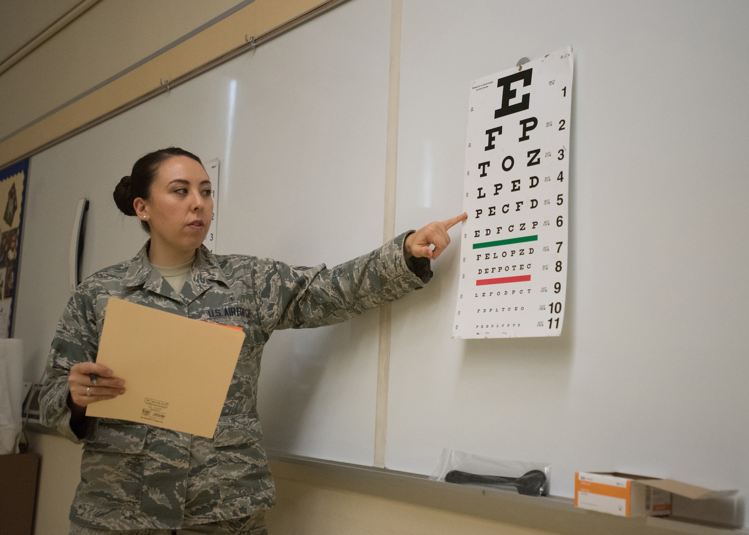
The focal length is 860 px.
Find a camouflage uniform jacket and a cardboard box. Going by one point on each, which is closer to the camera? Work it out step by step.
Camouflage uniform jacket: at (235, 449), depth ≈ 189.6 cm
Cardboard box: at (633, 493), depth ≈ 142.4 cm
Depths: 142.4 < 189.6
Closer: cardboard box
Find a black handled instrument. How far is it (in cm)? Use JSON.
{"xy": [519, 483], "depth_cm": 166.8}
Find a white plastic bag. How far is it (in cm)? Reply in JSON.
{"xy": [492, 472], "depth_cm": 173.7}
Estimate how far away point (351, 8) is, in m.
2.237
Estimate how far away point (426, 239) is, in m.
1.821
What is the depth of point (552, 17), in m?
1.789
